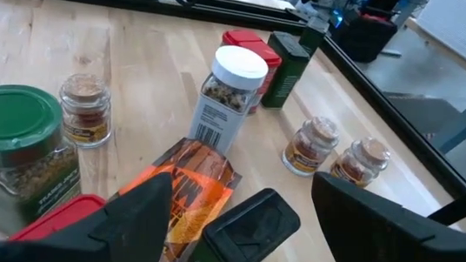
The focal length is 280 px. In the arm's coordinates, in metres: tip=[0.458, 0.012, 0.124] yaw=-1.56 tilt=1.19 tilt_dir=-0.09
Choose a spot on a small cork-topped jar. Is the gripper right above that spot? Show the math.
Small cork-topped jar: pixel (85, 110)
Where the gripper would land: (209, 251)
Error right in the image ≈ -0.102 m
Error up in the image ≈ 0.113 m
Image right, in the arm's axes = (cos(yaw), sin(yaw)) = (cos(-1.56), sin(-1.56)) = (0.011, -1.000)
Image up, in the arm's axes = (-sin(yaw), cos(yaw)) = (1.000, 0.011)
Move = error right × image right + error up × image up = -0.102 × (0.011, -1.000) + 0.113 × (1.000, 0.011) = (0.112, 0.103) m
New position = tip + move = (0.458, 0.012) + (0.112, 0.103) = (0.570, 0.115) m
Distance to move = √(0.112² + 0.103²) = 0.152 m
Lined up (within 0.02 m)? 0.152 ≥ 0.02, so no
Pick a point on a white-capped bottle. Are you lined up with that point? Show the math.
White-capped bottle: pixel (226, 95)
Where the gripper would land: (209, 251)
Error right in the image ≈ 0.007 m
Error up in the image ≈ 0.123 m
Image right, in the arm's axes = (cos(yaw), sin(yaw)) = (cos(-1.56), sin(-1.56)) = (0.011, -1.000)
Image up, in the arm's axes = (-sin(yaw), cos(yaw)) = (1.000, 0.011)
Move = error right × image right + error up × image up = 0.007 × (0.011, -1.000) + 0.123 × (1.000, 0.011) = (0.123, -0.006) m
New position = tip + move = (0.458, 0.012) + (0.123, -0.006) = (0.581, 0.006) m
Distance to move = √(0.123² + (-0.006)²) = 0.123 m
Lined up (within 0.02 m)? 0.123 ≥ 0.02, so no
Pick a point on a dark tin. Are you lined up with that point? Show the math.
Dark tin: pixel (240, 238)
Where the gripper would land: (209, 251)
Error right in the image ≈ 0.015 m
Error up in the image ≈ 0.007 m
Image right, in the arm's axes = (cos(yaw), sin(yaw)) = (cos(-1.56), sin(-1.56)) = (0.011, -1.000)
Image up, in the arm's axes = (-sin(yaw), cos(yaw)) = (1.000, 0.011)
Move = error right × image right + error up × image up = 0.015 × (0.011, -1.000) + 0.007 × (1.000, 0.011) = (0.007, -0.015) m
New position = tip + move = (0.458, 0.012) + (0.007, -0.015) = (0.465, -0.003) m
Distance to move = √(0.007² + (-0.015)²) = 0.017 m
Lined up (within 0.02 m)? 0.017 < 0.02, so yes
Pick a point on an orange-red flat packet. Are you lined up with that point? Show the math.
Orange-red flat packet: pixel (189, 191)
Where the gripper would land: (209, 251)
Error right in the image ≈ -0.007 m
Error up in the image ≈ 0.072 m
Image right, in the arm's axes = (cos(yaw), sin(yaw)) = (cos(-1.56), sin(-1.56)) = (0.011, -1.000)
Image up, in the arm's axes = (-sin(yaw), cos(yaw)) = (1.000, 0.011)
Move = error right × image right + error up × image up = -0.007 × (0.011, -1.000) + 0.072 × (1.000, 0.011) = (0.072, 0.008) m
New position = tip + move = (0.458, 0.012) + (0.072, 0.008) = (0.530, 0.020) m
Distance to move = √(0.072² + 0.008²) = 0.072 m
Lined up (within 0.02 m)? 0.072 ≥ 0.02, so no
